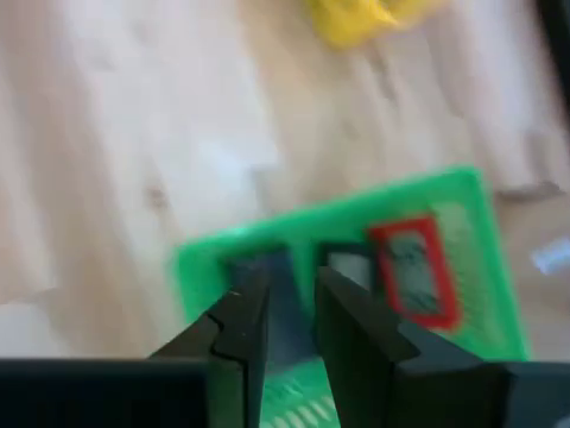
Prompt: Find the depth of the spot at 523,75. Round it. Tell me briefly.
Response: About 11 inches.

Prompt: How far back from the lens is the red block at 416,272? Round it. Answer in a sentence.
Response: It's roughly 9 inches from the lens.

Prompt: The spot at 474,41 or the spot at 467,218, which one's closer? Tell me briefly.
Response: Looks like the spot at 467,218.

Prompt: Find the distance between the spot at 523,75 and the red block at 416,272. Round it. Tell me briefly.
Response: Roughly 7 inches.

Prompt: I need to know which of the spot at 260,167 and the spot at 324,275 is farther from the camera. Tell me briefly.
Response: Looks like the spot at 260,167.

Prompt: Using depth, how far is the spot at 324,275 from the spot at 260,167? Round it. Tell me briefly.
Response: About 5 inches.

Prompt: Is distance camera to the spot at 550,202 smaller than 6 inches?
Response: no

